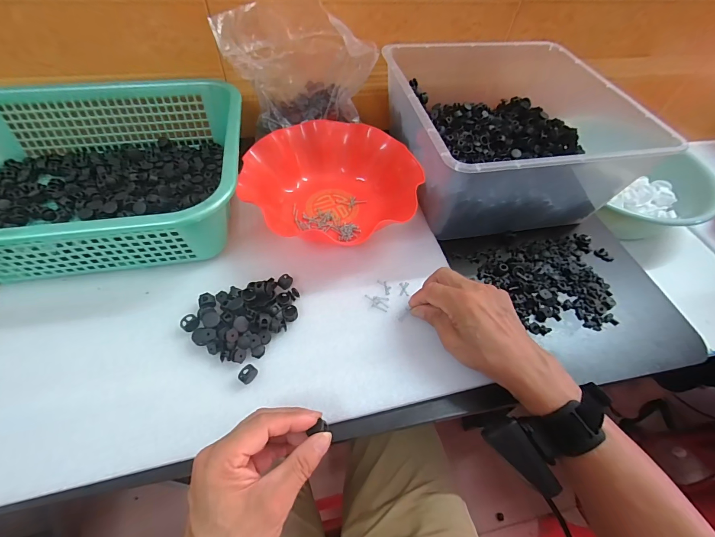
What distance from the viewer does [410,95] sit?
0.415 m

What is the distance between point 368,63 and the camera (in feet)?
1.385

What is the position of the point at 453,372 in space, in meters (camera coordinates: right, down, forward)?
(0.098, 0.106, 0.339)

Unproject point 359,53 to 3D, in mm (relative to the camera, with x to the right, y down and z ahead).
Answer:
(2, -268, 413)

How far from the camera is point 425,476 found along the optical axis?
0.446m

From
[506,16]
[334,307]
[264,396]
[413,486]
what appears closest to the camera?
[264,396]

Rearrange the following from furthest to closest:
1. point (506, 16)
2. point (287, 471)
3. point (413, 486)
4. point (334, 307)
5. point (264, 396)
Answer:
1. point (506, 16)
2. point (413, 486)
3. point (334, 307)
4. point (264, 396)
5. point (287, 471)

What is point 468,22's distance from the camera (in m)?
0.513

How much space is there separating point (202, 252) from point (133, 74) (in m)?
0.325

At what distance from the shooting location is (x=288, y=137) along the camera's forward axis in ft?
1.553

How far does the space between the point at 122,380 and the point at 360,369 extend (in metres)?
0.230

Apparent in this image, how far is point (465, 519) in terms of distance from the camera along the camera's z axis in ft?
1.378

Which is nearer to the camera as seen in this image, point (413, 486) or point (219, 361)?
point (219, 361)

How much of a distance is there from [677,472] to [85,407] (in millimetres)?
1509

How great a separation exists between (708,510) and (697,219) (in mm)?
570

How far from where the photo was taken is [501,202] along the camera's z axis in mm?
407

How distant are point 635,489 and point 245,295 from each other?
378mm

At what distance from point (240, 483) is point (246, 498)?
10 mm

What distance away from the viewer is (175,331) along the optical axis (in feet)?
1.130

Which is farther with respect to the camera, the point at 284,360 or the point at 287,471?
the point at 284,360

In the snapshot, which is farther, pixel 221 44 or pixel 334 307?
pixel 221 44

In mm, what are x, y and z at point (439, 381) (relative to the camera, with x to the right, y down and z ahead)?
(83, 114, 336)

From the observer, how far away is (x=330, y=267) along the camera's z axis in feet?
1.343
